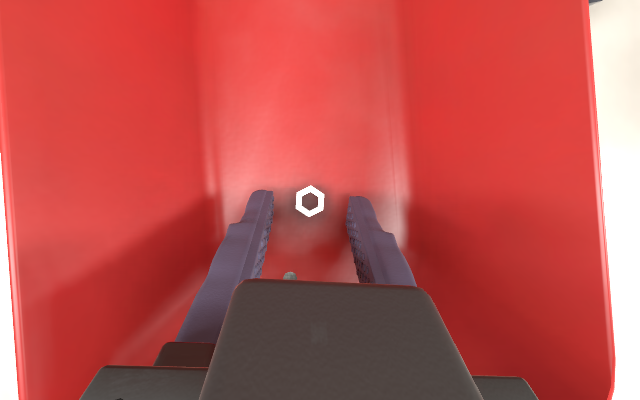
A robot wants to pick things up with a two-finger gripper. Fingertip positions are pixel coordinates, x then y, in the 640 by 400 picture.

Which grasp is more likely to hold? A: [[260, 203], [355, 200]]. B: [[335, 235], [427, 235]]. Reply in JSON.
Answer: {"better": "A", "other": "misses"}

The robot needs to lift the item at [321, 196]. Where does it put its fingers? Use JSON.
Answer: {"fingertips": [[282, 203], [334, 199]]}

